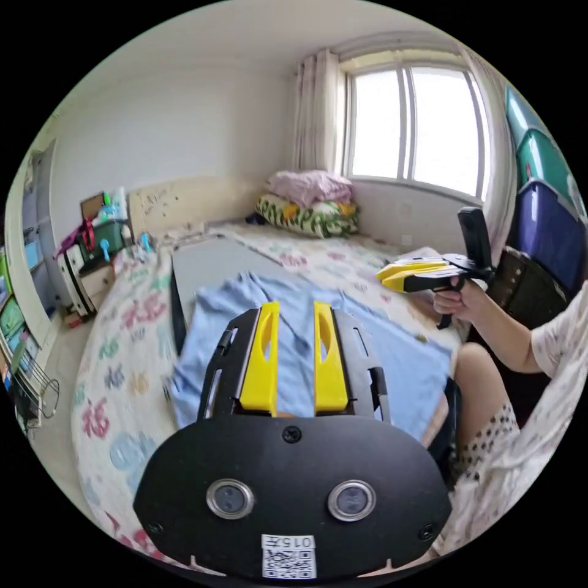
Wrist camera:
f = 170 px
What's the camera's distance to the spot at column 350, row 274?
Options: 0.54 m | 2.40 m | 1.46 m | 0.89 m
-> 0.89 m
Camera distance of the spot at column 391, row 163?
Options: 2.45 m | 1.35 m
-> 1.35 m
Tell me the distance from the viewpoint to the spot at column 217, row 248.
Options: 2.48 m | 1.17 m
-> 1.17 m
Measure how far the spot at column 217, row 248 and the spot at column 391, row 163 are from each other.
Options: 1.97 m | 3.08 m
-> 1.97 m
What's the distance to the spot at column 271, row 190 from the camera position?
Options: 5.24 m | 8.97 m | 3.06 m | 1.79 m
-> 1.79 m
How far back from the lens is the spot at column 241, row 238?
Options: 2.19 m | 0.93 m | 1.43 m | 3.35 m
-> 1.43 m
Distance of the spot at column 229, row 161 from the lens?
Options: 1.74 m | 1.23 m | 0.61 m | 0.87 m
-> 1.74 m
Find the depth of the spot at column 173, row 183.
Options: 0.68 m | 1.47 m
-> 1.47 m
